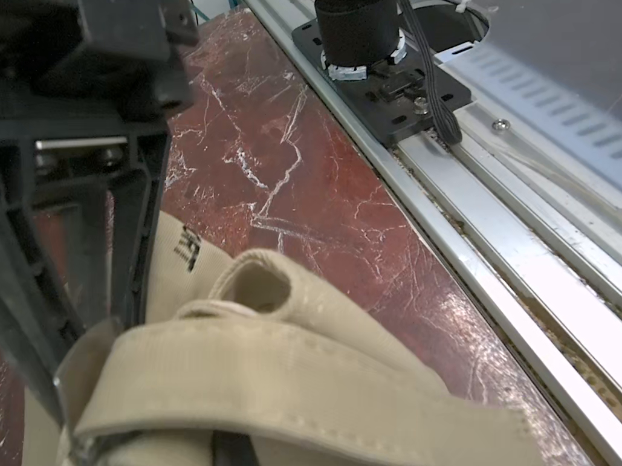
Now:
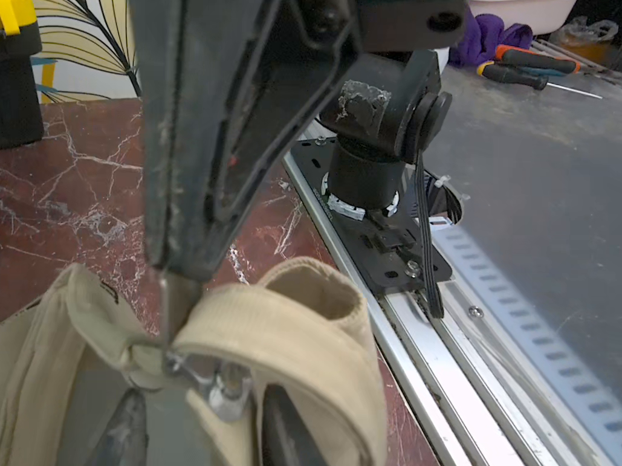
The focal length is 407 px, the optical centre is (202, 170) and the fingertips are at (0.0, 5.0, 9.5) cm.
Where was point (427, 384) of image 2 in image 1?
[447, 214]
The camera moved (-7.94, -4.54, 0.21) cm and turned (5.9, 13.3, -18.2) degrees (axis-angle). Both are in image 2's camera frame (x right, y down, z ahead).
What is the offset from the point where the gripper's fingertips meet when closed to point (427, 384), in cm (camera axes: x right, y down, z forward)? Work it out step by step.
Match in image 1: (447, 214)
Lens distortion: small
With the camera's turn undone = (447, 214) rotated by (-5.9, -13.3, 18.2) degrees = (308, 305)
Disparity in x = 308 − 427 = -119 px
Pixels from centre = 308 − 202 = 106 px
Depth = (focal length × move right − pixels from centre × move ahead) ÷ disparity = (407 × (-7.94) − 106 × 0.21) ÷ (-119) = (-3231.58 − 22.26) ÷ (-119) = -3253.84 ÷ (-119) = 27.3 cm
Right of the camera ≈ 15.1 cm
Down from the camera ≈ 13.4 cm
From the fingertips = (right, down, depth) − fingertips = (15.1, 13.4, 27.3) − (0.0, 5.0, 9.5) = (15.1, 8.4, 17.8) cm
Would closing now pinch that exact spot? no
